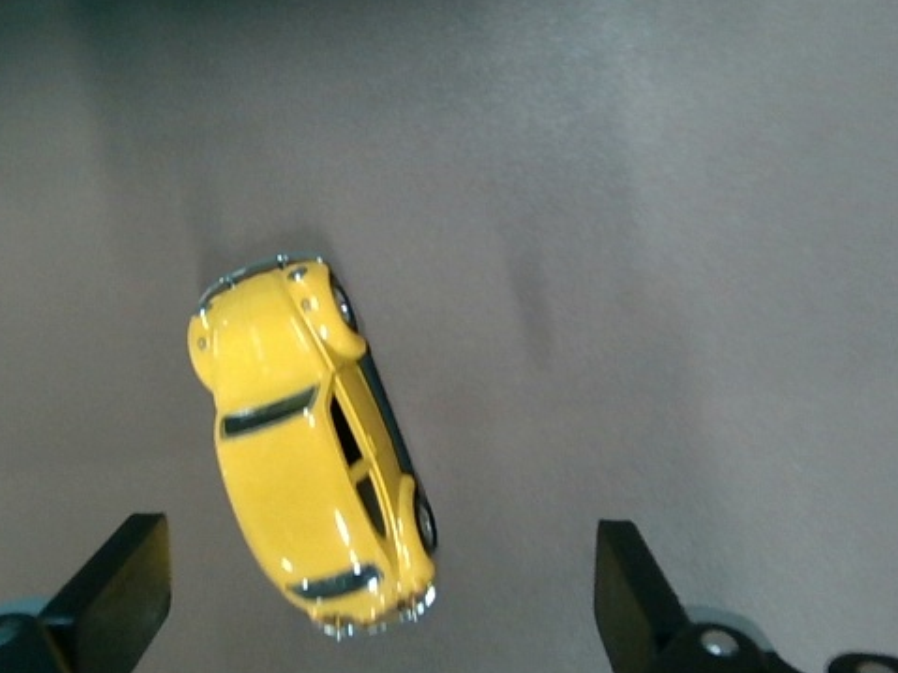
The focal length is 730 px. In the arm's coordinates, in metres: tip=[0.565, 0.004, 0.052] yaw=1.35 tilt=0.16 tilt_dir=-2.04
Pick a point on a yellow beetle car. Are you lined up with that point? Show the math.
Yellow beetle car: pixel (330, 503)
Spot straight below the gripper: (416, 496)
Offset right in the picture ≈ -0.019 m
Offset up in the picture ≈ 0.004 m
Picture right, in the arm's axes = (cos(yaw), sin(yaw)) = (cos(1.35), sin(1.35)) = (0.219, 0.976)
Picture up, in the arm's axes = (-sin(yaw), cos(yaw)) = (-0.976, 0.219)
Move = offset right · picture right + offset up · picture up = -0.019 · (0.219, 0.976) + 0.004 · (-0.976, 0.219) = (-0.008, -0.018) m
Target = tip + move = (0.565, 0.004) + (-0.008, -0.018) = (0.557, -0.014) m
Length of the move = √((-0.008)² + (-0.018)²) = 0.01970 m
Lined up (within 0.02 m)? 0.01970 < 0.02, so yes
